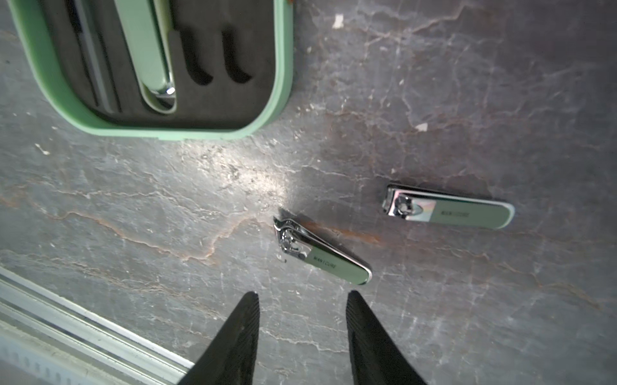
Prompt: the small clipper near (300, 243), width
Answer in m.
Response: 0.015 meters

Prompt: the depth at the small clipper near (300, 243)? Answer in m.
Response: 0.119 meters

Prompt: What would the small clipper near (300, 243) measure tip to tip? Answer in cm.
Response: 6.0 centimeters

